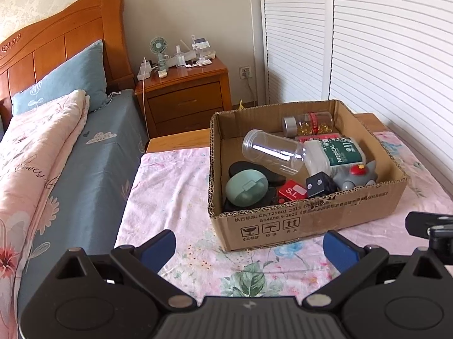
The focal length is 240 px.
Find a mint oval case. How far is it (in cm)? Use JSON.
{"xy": [246, 190], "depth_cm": 30.4}
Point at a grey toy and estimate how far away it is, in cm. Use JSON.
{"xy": [356, 176], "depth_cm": 26.1}
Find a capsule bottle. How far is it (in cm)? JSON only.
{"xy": [307, 123], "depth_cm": 41.5}
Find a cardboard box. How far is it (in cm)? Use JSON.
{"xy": [303, 220], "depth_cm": 26.4}
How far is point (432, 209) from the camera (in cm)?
29.5
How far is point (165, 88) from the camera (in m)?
1.031
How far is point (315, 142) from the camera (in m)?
0.345
